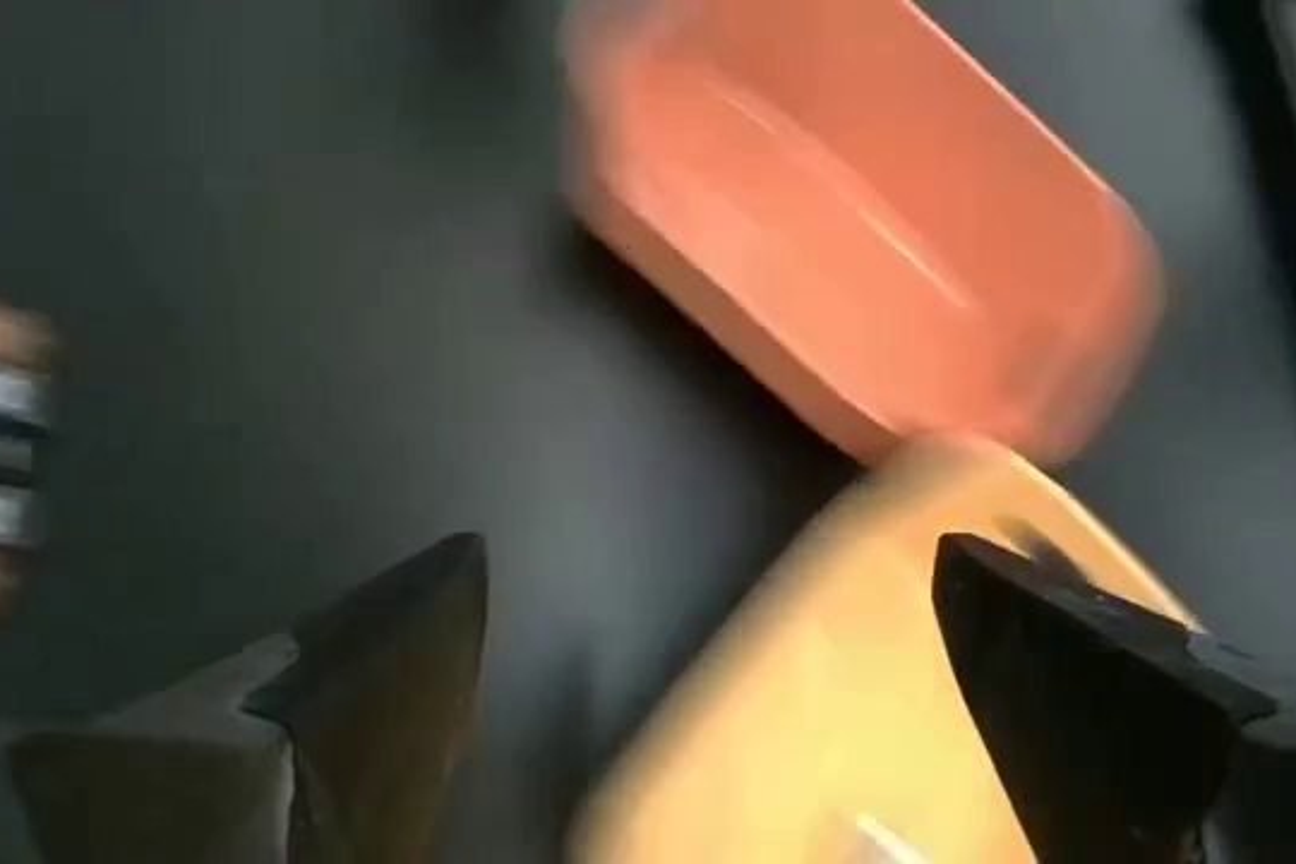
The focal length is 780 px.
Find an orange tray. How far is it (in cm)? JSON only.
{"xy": [826, 183], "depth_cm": 27.8}
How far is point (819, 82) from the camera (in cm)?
26.4
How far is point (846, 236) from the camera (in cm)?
27.4
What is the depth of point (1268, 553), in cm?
29.2
